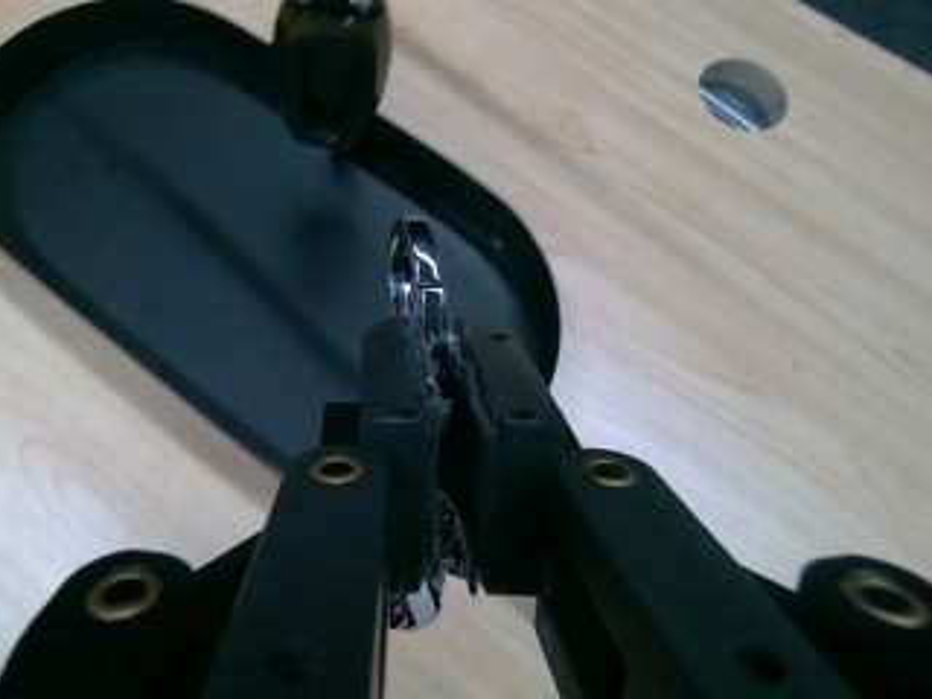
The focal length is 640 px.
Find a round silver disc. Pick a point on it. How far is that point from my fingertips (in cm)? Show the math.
Where the fingertips would meet: at (433, 386), depth ~ 11.2 cm
Round silver disc: at (744, 94), depth ~ 35.0 cm
Forward = object depth - fingertip depth = 35.0 - 11.2 = 23.8 cm
Right of the fingertips ~ 19.2 cm
Down from the fingertips ~ -14.8 cm
Distance = sqrt(forward**2 + right**2 + down**2) = sqrt(23.8**2 + 19.2**2 + (-14.8)**2) = 34.0 cm
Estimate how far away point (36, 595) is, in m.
0.245
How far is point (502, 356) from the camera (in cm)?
9.2
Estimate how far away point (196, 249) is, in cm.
29.6
